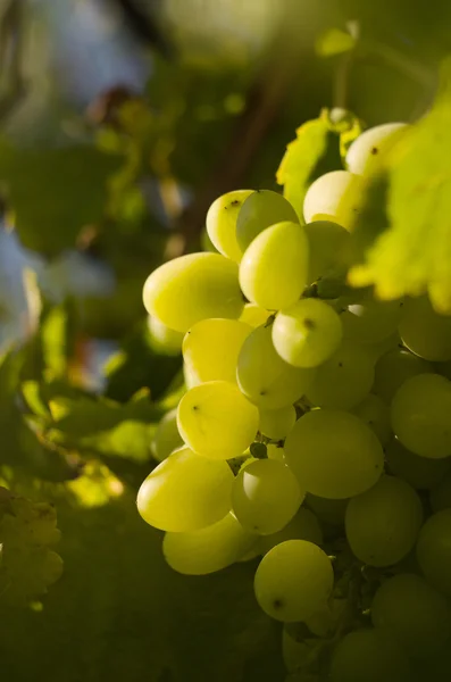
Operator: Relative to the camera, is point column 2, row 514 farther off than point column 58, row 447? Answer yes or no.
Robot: no
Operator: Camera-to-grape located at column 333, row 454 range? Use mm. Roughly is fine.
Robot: 292 millimeters
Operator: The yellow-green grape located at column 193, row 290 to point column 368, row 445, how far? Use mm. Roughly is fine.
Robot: 57 millimeters
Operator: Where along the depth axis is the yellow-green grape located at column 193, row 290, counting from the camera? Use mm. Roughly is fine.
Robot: 311 millimeters
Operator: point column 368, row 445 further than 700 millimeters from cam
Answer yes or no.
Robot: no
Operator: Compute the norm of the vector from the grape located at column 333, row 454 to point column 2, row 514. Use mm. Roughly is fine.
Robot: 89 millimeters
